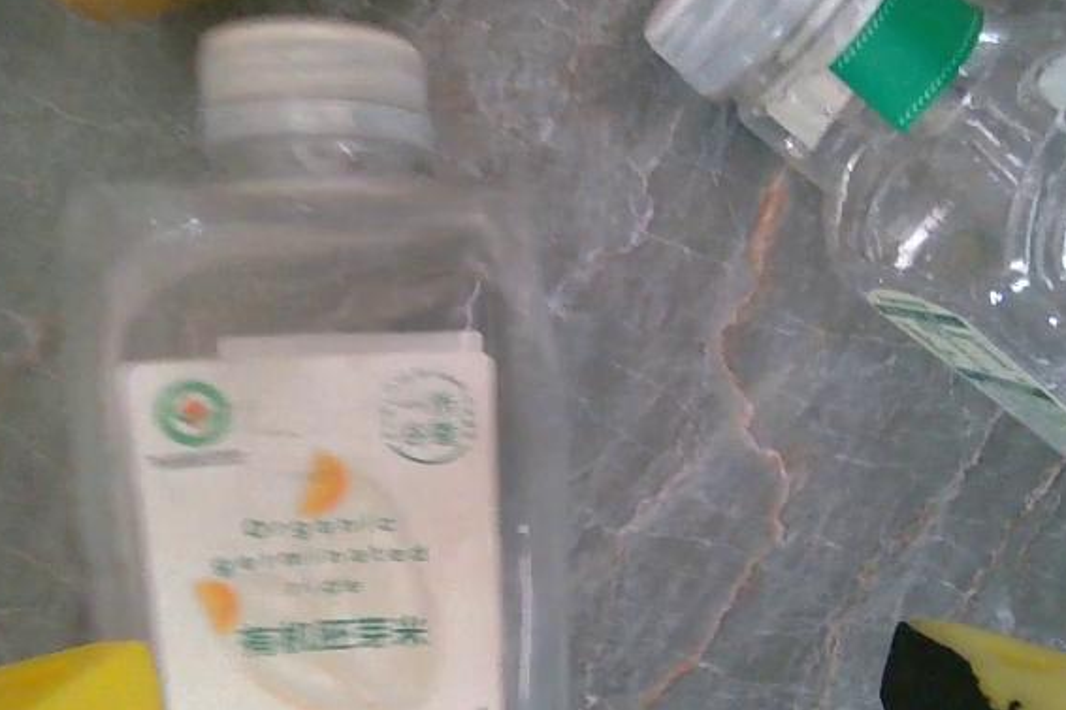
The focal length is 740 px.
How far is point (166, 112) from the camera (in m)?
0.159
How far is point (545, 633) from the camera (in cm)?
19.5
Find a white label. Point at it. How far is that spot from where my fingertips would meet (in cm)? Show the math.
Where the fingertips would meet: at (518, 658), depth: about 9.4 cm
White label: at (319, 486), depth: about 12.7 cm
Ahead = object depth - fingertip depth = 12.7 - 9.4 = 3.3 cm
Right of the fingertips: about -3.4 cm
Down from the fingertips: about -1.7 cm
Total distance = sqrt(ahead^2 + right^2 + down^2) = sqrt(3.3^2 + (-3.4)^2 + (-1.7)^2) = 5.0 cm
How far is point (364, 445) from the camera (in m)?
0.126
